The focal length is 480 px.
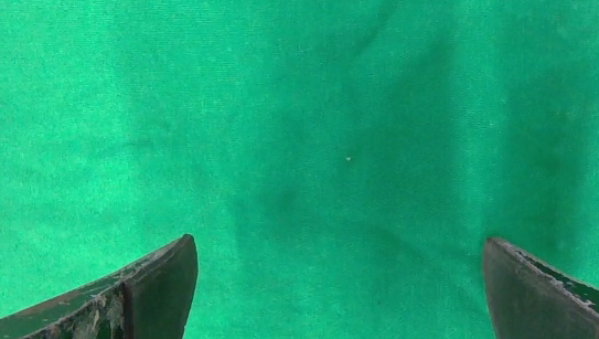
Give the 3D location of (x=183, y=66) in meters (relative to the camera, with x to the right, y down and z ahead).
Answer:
(-0.041, -0.037, 0.178)

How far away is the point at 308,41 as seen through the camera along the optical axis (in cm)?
16.0

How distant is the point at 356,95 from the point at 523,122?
0.053 m

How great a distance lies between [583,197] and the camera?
13.5 centimetres

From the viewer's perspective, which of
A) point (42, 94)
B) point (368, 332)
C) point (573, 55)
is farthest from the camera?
point (42, 94)

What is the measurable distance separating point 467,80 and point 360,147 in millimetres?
40

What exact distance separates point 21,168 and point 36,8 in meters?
0.065

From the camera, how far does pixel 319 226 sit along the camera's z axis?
0.546ft

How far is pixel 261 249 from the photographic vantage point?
0.176 metres

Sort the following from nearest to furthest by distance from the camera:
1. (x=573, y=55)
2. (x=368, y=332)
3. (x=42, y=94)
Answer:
(x=573, y=55) < (x=368, y=332) < (x=42, y=94)

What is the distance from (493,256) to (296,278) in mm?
71

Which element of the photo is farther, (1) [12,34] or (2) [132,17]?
(1) [12,34]

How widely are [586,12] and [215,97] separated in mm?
122

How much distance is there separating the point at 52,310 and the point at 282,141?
92 mm

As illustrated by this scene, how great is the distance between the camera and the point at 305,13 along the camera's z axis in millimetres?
159

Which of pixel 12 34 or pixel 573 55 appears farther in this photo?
pixel 12 34

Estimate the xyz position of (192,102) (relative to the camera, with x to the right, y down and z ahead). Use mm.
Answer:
(-38, -24, 178)

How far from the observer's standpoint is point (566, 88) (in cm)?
13.3

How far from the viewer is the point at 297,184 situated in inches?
6.59

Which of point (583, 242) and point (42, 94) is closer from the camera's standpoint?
point (583, 242)

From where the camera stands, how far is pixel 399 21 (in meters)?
0.148

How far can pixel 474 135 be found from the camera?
14.4cm

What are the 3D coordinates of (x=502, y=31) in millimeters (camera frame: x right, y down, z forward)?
(61, -41, 138)
